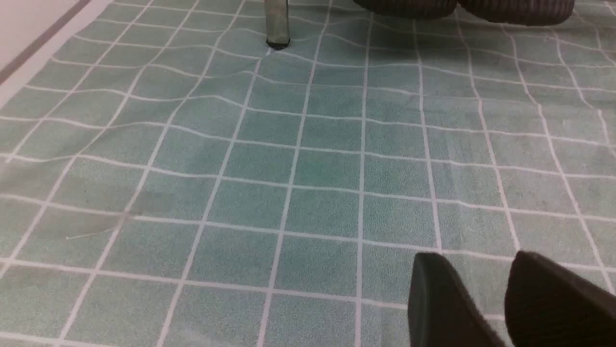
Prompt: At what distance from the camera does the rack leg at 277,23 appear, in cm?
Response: 40.1cm

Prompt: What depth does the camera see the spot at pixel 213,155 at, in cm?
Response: 30.7cm

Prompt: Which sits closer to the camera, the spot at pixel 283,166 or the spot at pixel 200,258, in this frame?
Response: the spot at pixel 200,258

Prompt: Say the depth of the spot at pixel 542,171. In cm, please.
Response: 31.1cm

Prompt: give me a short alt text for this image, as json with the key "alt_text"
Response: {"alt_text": "wrist camera view of a green cloth with white grid lines, with dark gripper fingers in the bottom right corner"}

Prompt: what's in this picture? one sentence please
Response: a green cloth with a grid of white lines covers a surface, with a pale post and some dark rounded objects at the top edge and dark gripper fingers at the bottom right.

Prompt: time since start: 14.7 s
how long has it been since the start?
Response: it's been 14.7 s since the start.

